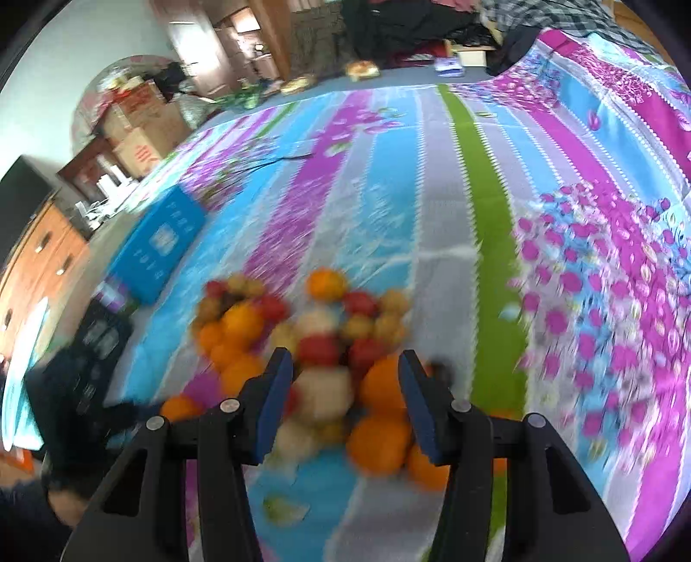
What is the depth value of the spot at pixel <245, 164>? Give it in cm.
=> Around 47 cm
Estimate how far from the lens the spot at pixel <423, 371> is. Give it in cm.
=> Around 10 cm
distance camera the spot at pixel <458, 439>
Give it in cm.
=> Around 6 cm
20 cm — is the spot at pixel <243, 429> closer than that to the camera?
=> Yep
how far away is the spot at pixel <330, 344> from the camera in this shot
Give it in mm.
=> Around 175 mm
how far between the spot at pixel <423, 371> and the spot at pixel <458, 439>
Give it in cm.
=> Around 4 cm
